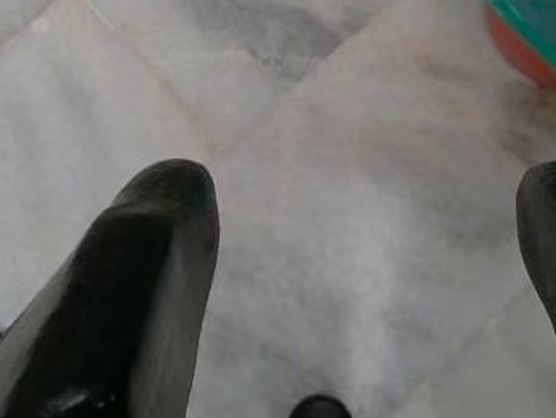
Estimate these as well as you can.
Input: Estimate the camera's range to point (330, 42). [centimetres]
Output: 70.3
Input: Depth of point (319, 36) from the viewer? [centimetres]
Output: 70.5
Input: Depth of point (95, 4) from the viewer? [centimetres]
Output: 73.3
